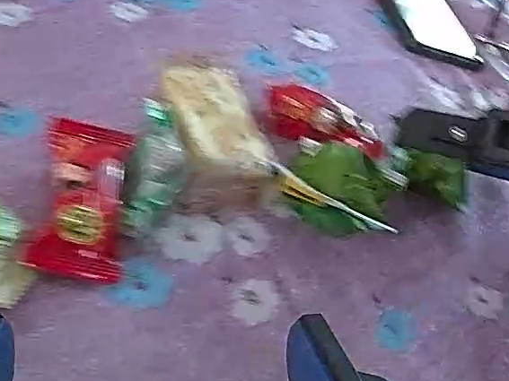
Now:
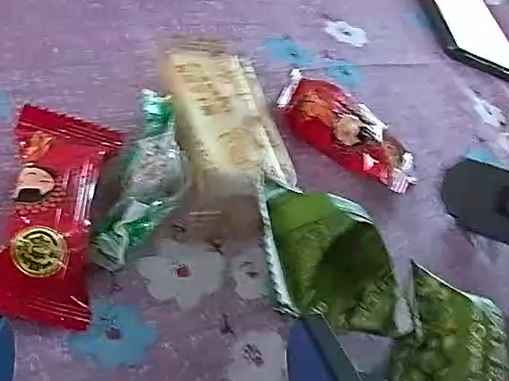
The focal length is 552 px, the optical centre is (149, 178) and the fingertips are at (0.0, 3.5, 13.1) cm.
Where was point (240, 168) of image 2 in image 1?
[230, 156]
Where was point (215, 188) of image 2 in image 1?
[210, 173]
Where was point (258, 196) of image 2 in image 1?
[247, 177]
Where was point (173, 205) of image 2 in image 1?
[180, 187]
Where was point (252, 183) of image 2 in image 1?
[241, 166]
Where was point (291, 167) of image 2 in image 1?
[273, 153]
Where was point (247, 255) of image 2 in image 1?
[240, 224]
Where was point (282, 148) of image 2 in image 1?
[264, 139]
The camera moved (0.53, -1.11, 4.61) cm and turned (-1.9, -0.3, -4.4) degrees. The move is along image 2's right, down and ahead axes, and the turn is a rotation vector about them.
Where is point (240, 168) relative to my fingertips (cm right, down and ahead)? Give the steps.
Match in image 1: (230, 156)
Lens distortion: small
With the camera's turn undone = (230, 156) rotated by (1.9, 0.3, 4.4) degrees = (235, 144)
Parallax in y = 144 − 168 = -24 px
Pixels from centre = 144 − 178 = -34 px
Depth = (focal length × move down − pixels from centre × move ahead) / parallax = (552 × (-1.11) − (-34) × 4.61) / (-24) = (-612.72 − (-156.74)) / (-24) = -455.98 / (-24) = 19.0 cm
Right of the camera = (x − centre x) × depth / focal length = (240 − 149) × 19.0 / 552 = 3.1 cm
Down from the camera = (y − centre y) × depth / focal length = (168 − 178) × 19.0 / 552 = -0.3 cm
From the fingertips = (right, down, depth) − fingertips = (3.1, -0.3, 19.0) − (0.0, 3.5, 13.1) = (3.1, -3.8, 5.9) cm
Would the fingertips close on that exact spot? no
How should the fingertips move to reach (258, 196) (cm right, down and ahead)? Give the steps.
Match in image 1: (247, 177)
Lens distortion: small
With the camera's turn undone = (247, 177) rotated by (1.9, 0.3, 4.4) degrees = (251, 166)
Parallax in y = 166 − 196 = -30 px
Pixels from centre = 166 − 178 = -12 px
Depth = (focal length × move down − pixels from centre × move ahead) / parallax = (552 × (-1.11) − (-12) × 4.61) / (-30) = (-612.72 − (-55.32)) / (-30) = -557.4 / (-30) = 18.6 cm
Right of the camera = (x − centre x) × depth / focal length = (258 − 149) × 18.6 / 552 = 3.7 cm
Down from the camera = (y − centre y) × depth / focal length = (196 − 178) × 18.6 / 552 = 0.6 cm
From the fingertips = (right, down, depth) − fingertips = (3.7, 0.6, 18.6) − (0.0, 3.5, 13.1) = (3.7, -2.9, 5.5) cm
Would the fingertips close on that exact spot? no
